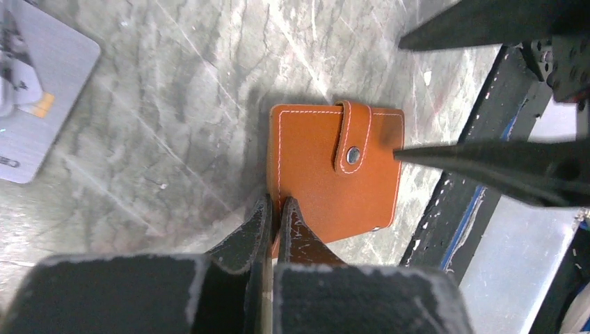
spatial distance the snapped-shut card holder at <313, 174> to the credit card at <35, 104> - 111 mm
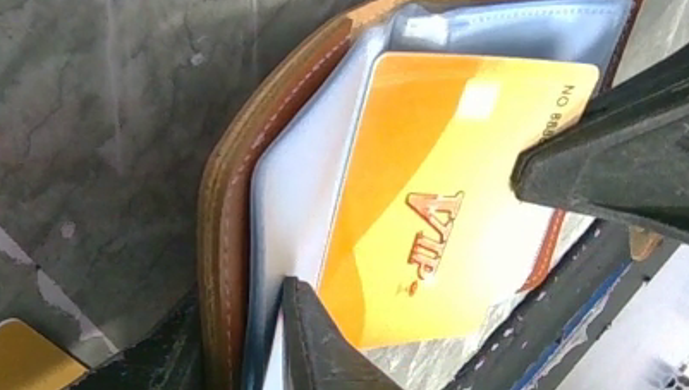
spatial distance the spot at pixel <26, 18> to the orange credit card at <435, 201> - 109 mm
